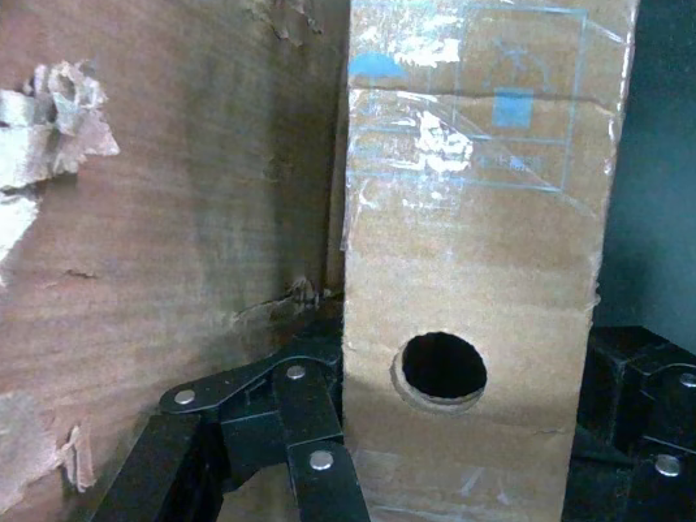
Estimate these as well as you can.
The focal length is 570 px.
Operator: Give me the range from the camera to the spot at pixel <450, 504>. Give it in inches.
Robot: 5.0
Operator: How far apart are the spot at pixel <394, 499> and the box at <480, 228> in real space, point to point? Give it in inches.
Robot: 2.6
Operator: please estimate depth for the box at <480, 228>
Give it in inches.
Robot: 4.5
Operator: At what distance from the camera does the spot at pixel <527, 123> appear? Give it in inches.
Robot: 4.2
